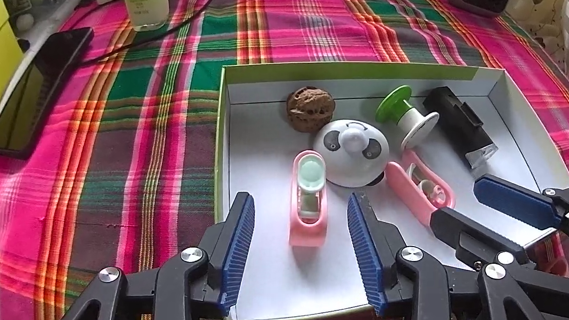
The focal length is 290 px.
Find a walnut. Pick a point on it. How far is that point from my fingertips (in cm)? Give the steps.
Where the fingertips would meet: pixel (300, 201), depth ≈ 13.1 cm
Walnut: pixel (312, 107), depth ≈ 17.2 cm
Forward = object depth - fingertip depth = 17.2 - 13.1 = 4.1 cm
Right of the fingertips ≈ 0.7 cm
Down from the fingertips ≈ -4.6 cm
Straight-line distance = sqrt(forward^2 + right^2 + down^2) = sqrt(4.1^2 + 0.7^2 + (-4.6)^2) = 6.2 cm
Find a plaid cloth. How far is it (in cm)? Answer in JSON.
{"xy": [115, 183], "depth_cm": 15.3}
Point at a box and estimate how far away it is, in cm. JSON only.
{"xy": [288, 283], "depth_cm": 12.8}
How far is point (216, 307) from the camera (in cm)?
6.4
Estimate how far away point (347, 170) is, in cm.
15.7
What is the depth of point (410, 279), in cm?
6.9
